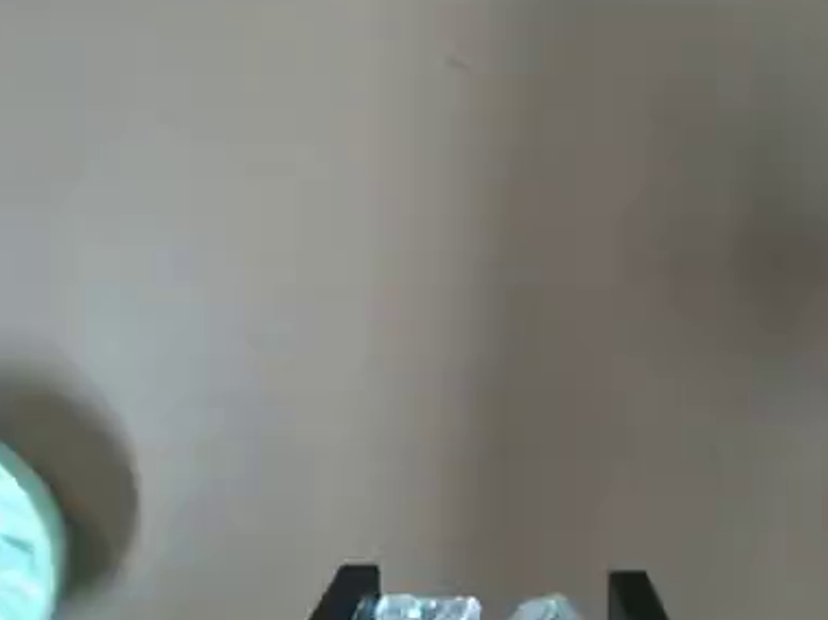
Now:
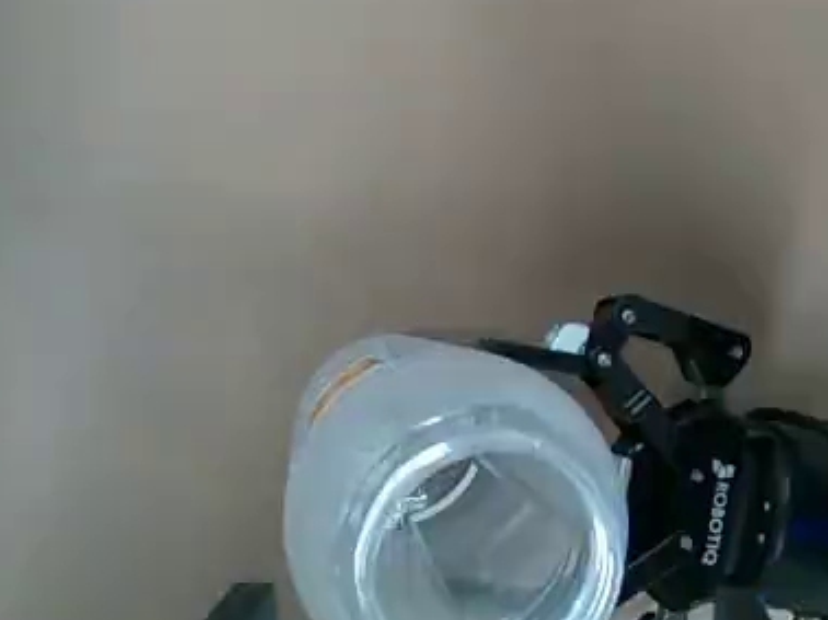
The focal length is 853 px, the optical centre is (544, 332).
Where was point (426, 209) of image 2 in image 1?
out of view
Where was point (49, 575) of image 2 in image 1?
[813, 544]
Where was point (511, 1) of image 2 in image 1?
out of view
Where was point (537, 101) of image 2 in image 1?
out of view
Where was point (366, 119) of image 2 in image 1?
out of view
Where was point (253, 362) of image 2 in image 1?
out of view
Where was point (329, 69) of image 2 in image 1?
out of view
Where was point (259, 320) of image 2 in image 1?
out of view
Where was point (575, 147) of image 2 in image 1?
out of view
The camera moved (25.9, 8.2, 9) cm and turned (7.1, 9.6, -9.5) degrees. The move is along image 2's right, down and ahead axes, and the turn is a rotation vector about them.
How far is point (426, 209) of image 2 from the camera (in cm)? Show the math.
Same point in image 1: out of view, so can't triangulate
Estimated depth ≈ 41.2 cm
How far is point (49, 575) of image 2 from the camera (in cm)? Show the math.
Same point in image 1: (813, 544)
Lens distortion: small
Corrected for the turn = (813, 544) rotated by (-7.1, -9.6, 9.5) degrees = (624, 681)
Shift in x = 624 − 49 = 575 px
Pixels from centre = 624 − 544 = 80 px
Depth = (focal length × move right − pixels from centre × move ahead) / shift = (853 × 25.9 − 80 × 9) / 575 = (22092.7 − 720) / 575 = 21372.7 / 575 = 37.2 cm
